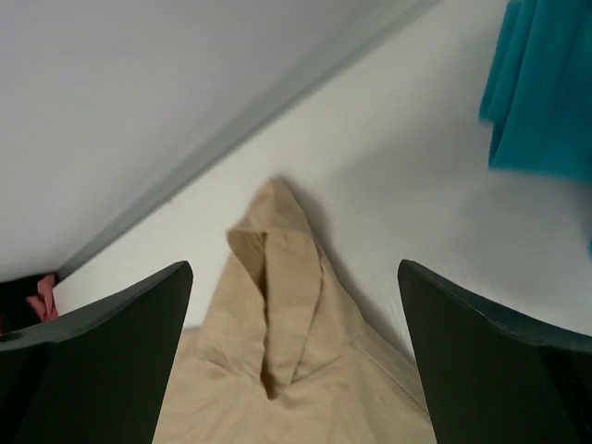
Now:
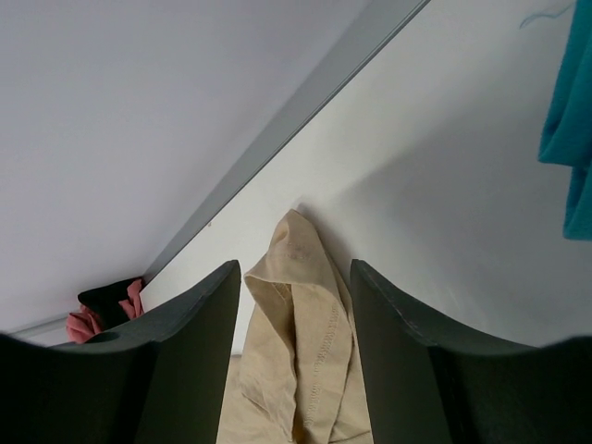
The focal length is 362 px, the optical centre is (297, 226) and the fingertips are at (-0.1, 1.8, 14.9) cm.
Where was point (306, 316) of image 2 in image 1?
[278, 269]
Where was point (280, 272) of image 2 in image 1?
[267, 224]
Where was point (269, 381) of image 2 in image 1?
[234, 338]
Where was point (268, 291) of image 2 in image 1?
[246, 248]
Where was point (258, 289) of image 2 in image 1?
[237, 246]
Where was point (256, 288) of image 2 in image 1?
[236, 244]
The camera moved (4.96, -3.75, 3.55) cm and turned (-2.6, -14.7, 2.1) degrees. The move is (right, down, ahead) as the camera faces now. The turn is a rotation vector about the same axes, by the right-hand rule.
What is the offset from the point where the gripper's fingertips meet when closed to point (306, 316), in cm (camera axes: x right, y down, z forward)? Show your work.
Same point in image 1: (278, 269)
Lens distortion: small
Without the rotation = (278, 269) rotated by (2.6, 14.7, -2.1) degrees = (373, 252)
Shift in x = 373 - 306 = 67 px
Pixels from centre = 373 - 297 = 76 px
Depth = (focal length * move right - pixels from centre * move ahead) / shift = (362 * 4.96 - 76 * 3.55) / 67 = (1795.52 - 269.8) / 67 = 1525.72 / 67 = 22.8 cm
Right of the camera = (x - centre x) * depth / focal length = (306 - 297) * 22.8 / 362 = 0.6 cm
Down from the camera = (y - centre y) * depth / focal length = (316 - 226) * 22.8 / 362 = 5.7 cm
From the fingertips = (right, down, depth) - fingertips = (0.6, 5.7, 22.8) - (-0.1, 1.8, 14.9) = (0.7, 3.9, 7.9) cm
Between the fingers? no
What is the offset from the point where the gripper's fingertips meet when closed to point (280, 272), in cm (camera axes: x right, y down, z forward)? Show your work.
Same point in image 1: (267, 224)
Lens distortion: small
Without the rotation = (267, 224) rotated by (2.6, 14.7, -2.1) degrees = (360, 207)
Shift in x = 360 - 280 = 80 px
Pixels from centre = 360 - 297 = 63 px
Depth = (focal length * move right - pixels from centre * move ahead) / shift = (362 * 4.96 - 63 * 3.55) / 80 = (1795.52 - 223.65) / 80 = 1571.87 / 80 = 19.6 cm
Right of the camera = (x - centre x) * depth / focal length = (280 - 297) * 19.6 / 362 = -0.9 cm
Down from the camera = (y - centre y) * depth / focal length = (272 - 226) * 19.6 / 362 = 2.5 cm
From the fingertips = (right, down, depth) - fingertips = (-0.9, 2.5, 19.6) - (-0.1, 1.8, 14.9) = (-0.8, 0.7, 4.7) cm
Between the fingers? no
